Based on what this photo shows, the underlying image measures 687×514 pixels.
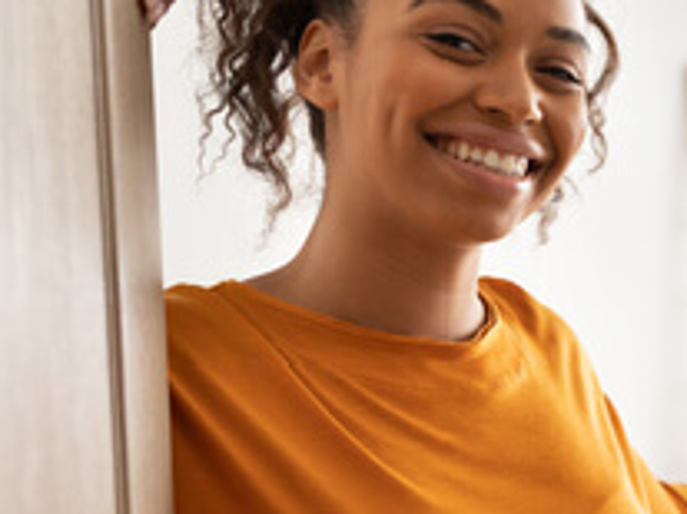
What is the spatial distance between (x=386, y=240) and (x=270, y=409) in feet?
0.50

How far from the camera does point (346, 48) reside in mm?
1237

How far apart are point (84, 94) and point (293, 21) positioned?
16.4 inches

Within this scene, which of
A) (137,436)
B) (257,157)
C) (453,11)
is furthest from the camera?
(257,157)

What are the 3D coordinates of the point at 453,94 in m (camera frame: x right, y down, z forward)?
(0.07, -0.10, 1.17)

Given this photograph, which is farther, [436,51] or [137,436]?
[436,51]

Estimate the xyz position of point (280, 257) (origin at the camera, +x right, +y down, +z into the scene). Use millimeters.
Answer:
(-69, 0, 2090)

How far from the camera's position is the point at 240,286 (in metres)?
1.22

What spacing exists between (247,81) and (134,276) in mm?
402

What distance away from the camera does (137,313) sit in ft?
3.16

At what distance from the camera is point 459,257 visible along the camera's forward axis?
1230 mm

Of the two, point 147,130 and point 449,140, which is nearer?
point 147,130

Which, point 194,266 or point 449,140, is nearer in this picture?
point 449,140

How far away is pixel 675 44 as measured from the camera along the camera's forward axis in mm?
5835

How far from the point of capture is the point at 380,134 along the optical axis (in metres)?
1.19

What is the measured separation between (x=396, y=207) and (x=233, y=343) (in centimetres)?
14

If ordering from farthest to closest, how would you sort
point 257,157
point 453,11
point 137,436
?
1. point 257,157
2. point 453,11
3. point 137,436

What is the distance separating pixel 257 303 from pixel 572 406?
0.82ft

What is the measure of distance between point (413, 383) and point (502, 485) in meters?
0.09

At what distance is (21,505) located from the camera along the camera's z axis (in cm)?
81

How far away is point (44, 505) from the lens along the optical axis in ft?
2.75

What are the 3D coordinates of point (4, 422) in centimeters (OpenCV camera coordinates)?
(-14, 7, 79)

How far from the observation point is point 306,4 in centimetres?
128
